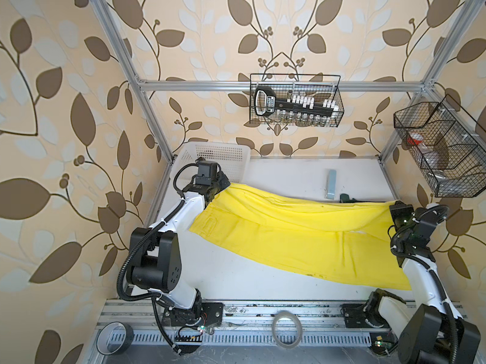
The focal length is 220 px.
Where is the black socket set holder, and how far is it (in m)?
(266, 102), 0.864 m
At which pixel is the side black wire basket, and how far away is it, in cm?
(455, 156), 74.9 cm
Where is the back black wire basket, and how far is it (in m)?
(278, 100), 0.851 m
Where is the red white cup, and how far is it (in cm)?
(414, 139), 82.5 cm
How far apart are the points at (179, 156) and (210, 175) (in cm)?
47.8
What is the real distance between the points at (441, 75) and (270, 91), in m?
0.684
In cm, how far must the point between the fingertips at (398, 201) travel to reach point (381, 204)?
5.9
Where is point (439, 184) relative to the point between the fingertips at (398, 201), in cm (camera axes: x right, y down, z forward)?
1.2, -6.6, -17.3
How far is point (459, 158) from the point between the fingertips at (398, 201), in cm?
23.0
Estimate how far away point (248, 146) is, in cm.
114.3
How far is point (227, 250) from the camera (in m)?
0.902
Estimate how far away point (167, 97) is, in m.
0.998
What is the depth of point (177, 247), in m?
0.488
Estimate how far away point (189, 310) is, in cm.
63.7
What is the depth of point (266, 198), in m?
0.927
